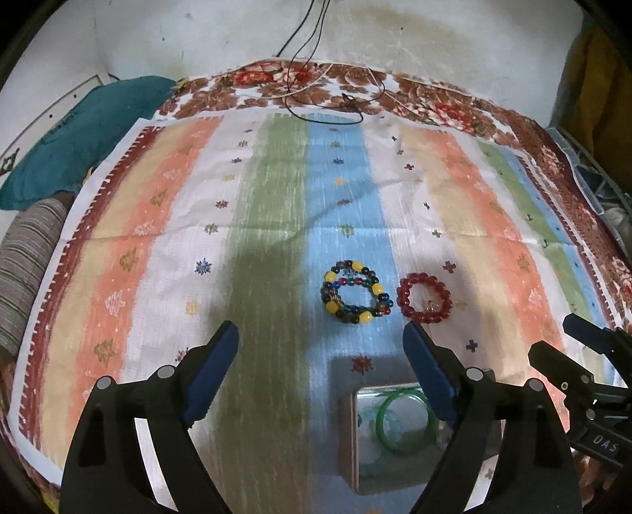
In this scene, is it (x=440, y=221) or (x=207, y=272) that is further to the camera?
(x=440, y=221)

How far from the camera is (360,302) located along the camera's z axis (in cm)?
27.3

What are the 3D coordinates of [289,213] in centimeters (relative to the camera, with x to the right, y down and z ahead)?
(-4.4, -6.8, 34.2)

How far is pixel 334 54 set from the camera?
624 mm

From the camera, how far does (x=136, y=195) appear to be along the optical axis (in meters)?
0.347

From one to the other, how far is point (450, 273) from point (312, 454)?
27.8 cm

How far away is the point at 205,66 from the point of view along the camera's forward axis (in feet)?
1.970

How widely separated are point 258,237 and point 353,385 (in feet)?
0.707

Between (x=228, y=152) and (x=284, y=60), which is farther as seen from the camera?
(x=284, y=60)

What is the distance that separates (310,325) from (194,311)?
5.27 inches

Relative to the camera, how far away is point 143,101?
18.95 inches

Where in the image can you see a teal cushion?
(79, 135)

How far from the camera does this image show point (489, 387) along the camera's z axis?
5.9 centimetres

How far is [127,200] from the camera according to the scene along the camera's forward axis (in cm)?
34.0

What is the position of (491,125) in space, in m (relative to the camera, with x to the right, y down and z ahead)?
(0.629, -0.495, 0.619)

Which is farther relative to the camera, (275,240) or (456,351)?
(275,240)

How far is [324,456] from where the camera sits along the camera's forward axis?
0.173 metres

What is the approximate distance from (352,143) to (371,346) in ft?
1.303
